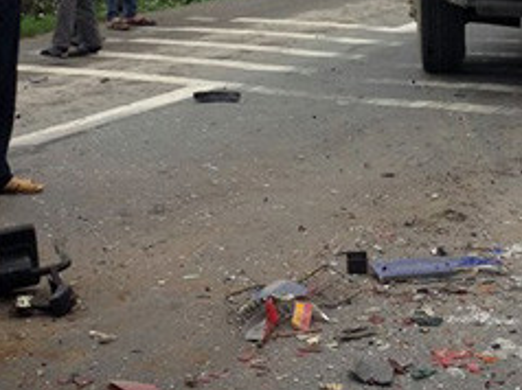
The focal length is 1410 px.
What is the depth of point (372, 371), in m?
4.20
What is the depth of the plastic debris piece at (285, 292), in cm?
486.3
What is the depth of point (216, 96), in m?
8.60
